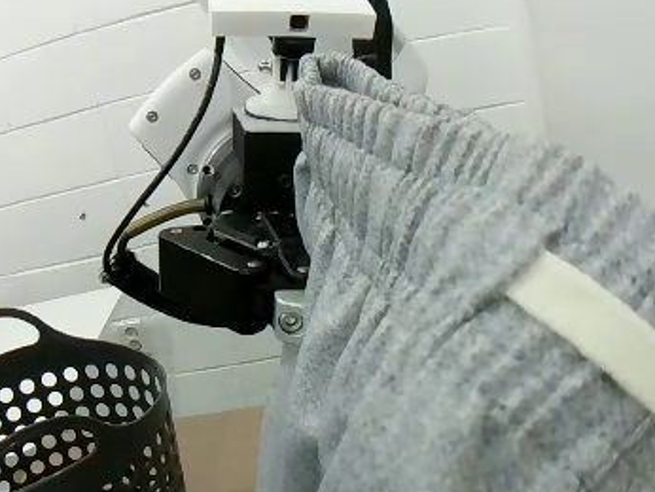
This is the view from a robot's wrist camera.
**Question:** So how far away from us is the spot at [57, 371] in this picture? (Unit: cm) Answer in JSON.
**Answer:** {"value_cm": 61}

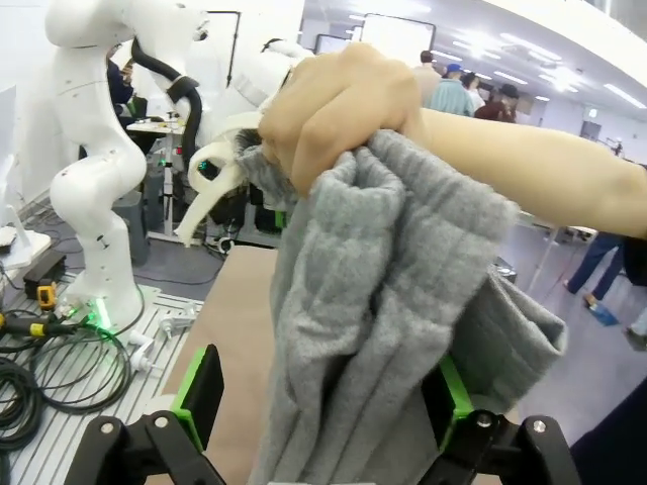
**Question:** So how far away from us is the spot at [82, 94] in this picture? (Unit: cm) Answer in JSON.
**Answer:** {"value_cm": 54}

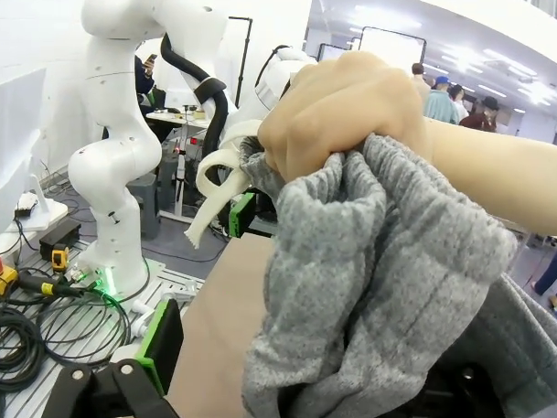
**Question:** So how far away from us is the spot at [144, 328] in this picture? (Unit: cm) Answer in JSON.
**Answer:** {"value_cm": 66}

